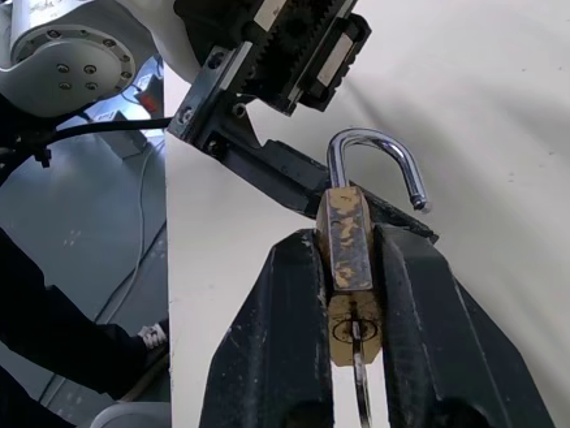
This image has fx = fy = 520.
Kindly provide the distance between the spot at pixel (x=341, y=191) and the brass padlock seen at (x=346, y=251).
0.6 inches
Where along the depth axis is the brass padlock seen at (x=346, y=251), counting from the camera?
3.4 inches
Can you tell if the spot at pixel (x=341, y=191) is more than 2 inches away from the camera? Write 1 for yes and 0 for no.
1
